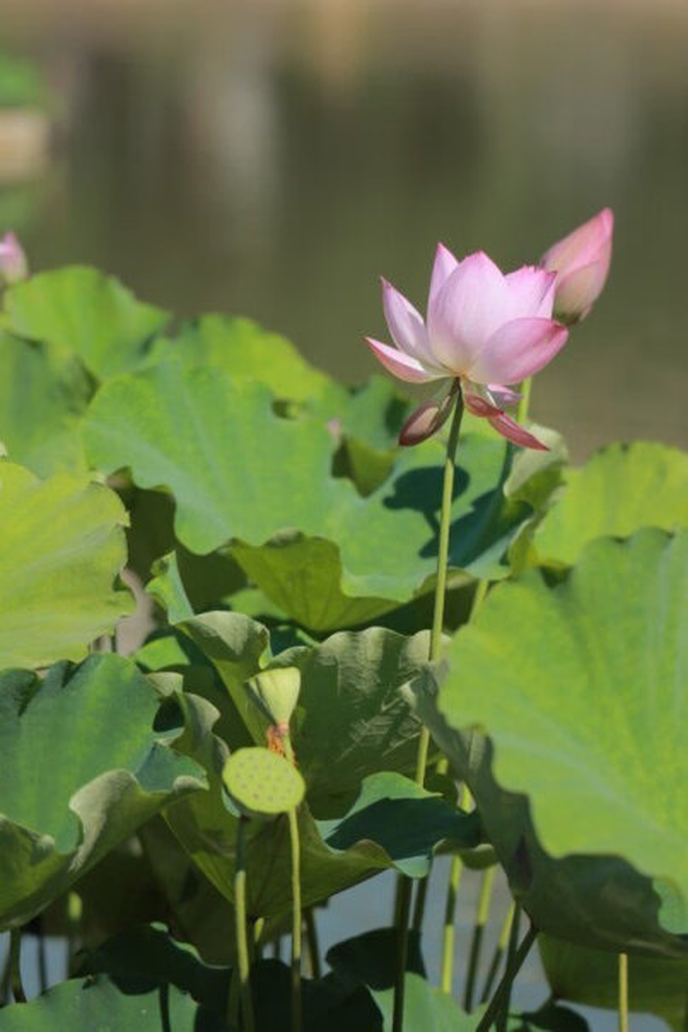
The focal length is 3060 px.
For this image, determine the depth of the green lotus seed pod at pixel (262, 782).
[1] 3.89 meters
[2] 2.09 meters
[2] 2.09 meters

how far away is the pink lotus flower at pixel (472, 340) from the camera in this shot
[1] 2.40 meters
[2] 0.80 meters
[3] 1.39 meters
[1] 2.40 meters

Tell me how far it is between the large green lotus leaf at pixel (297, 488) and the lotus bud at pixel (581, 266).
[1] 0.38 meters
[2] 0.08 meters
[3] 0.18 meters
[1] 0.38 meters

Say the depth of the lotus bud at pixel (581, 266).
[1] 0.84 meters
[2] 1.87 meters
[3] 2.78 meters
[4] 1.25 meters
[3] 2.78 meters

